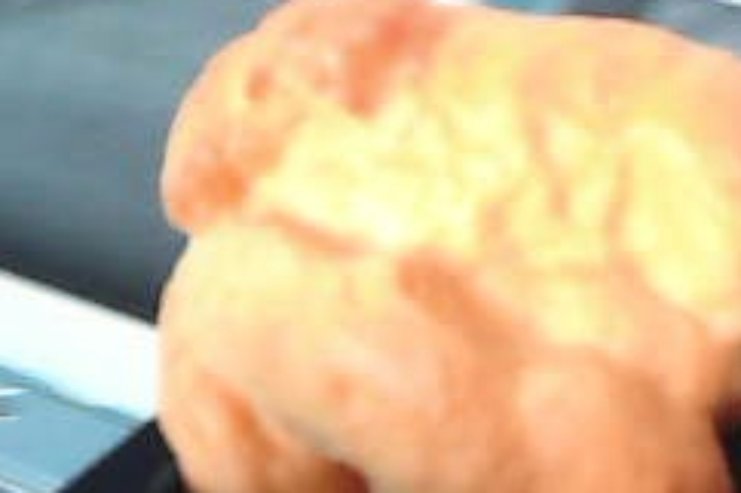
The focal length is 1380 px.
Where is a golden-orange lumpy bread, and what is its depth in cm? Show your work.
Pixel: (476, 289)
Edge pixels: (161, 412), (731, 426)
Apparent size = sqrt((731 - 161)^2 + (426 - 412)^2) = 570 px
Actual size: about 3.9 cm
Distance from the camera = focal length * actual size / apparent size = 1380 * 3.9 / 570 = 9.4 cm
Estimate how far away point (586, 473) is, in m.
0.08
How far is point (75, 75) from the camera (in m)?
0.39
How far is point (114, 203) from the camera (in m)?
0.37
